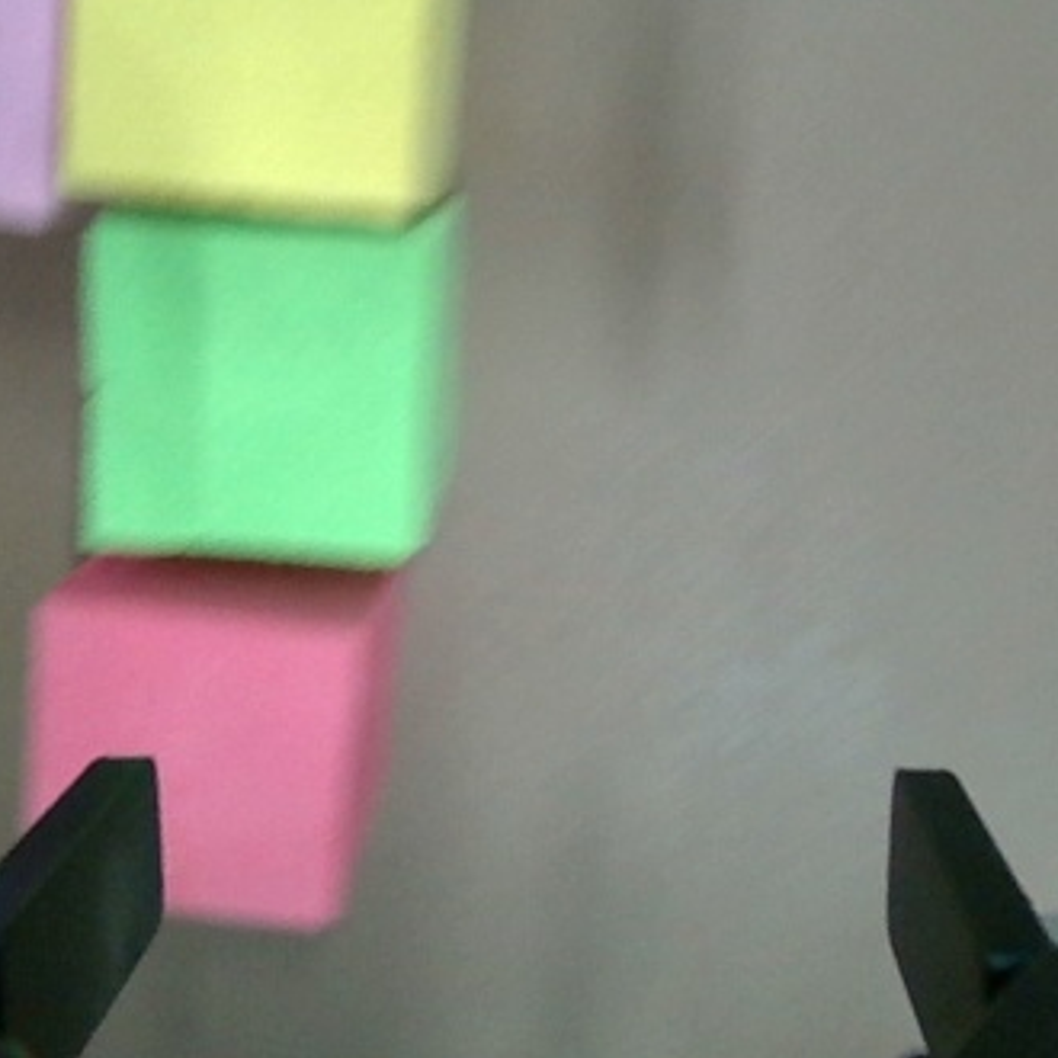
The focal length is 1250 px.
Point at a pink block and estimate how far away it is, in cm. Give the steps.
Position in the image: (235, 671)
Endpoints: (194, 914), (221, 566)
Apparent size = √((221 − 194)² + (914 − 566)²) = 349 px
Real size ≈ 6.4 cm
Depth = focal length × real size ÷ apparent size = 1250 × 6.4 ÷ 349 = 22.9 cm
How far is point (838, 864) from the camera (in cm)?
29.9
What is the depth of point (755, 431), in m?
0.28
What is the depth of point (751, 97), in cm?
26.8
